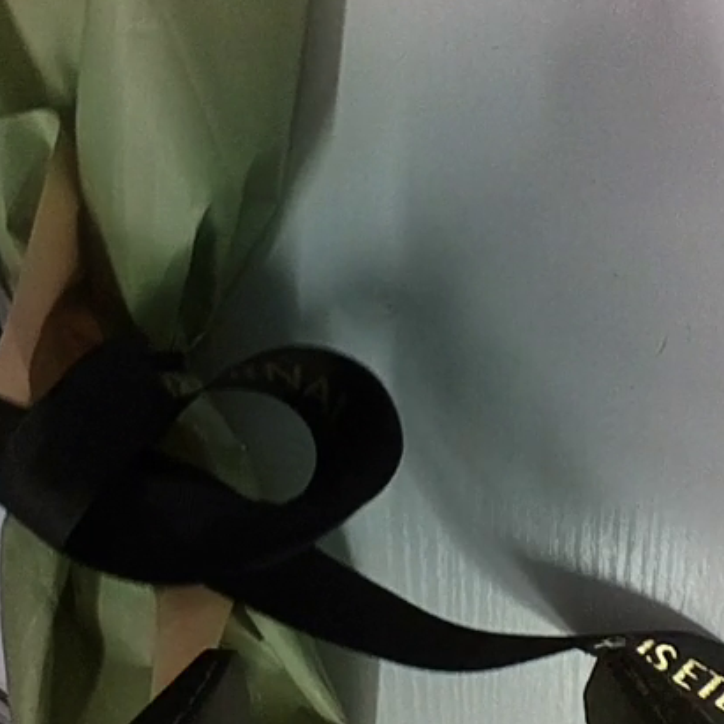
<question>Does the gripper's pointing line miss the narrow black lettered ribbon located at 78,467 by more than 3.3 centimeters?</question>
<answer>yes</answer>
<question>So the gripper's too close to the olive-green paper located at 159,57 — which way should it move in the image, up or down?</question>
<answer>down</answer>
<question>To keep away from the olive-green paper located at 159,57, should the gripper head left or head right?</question>
<answer>right</answer>
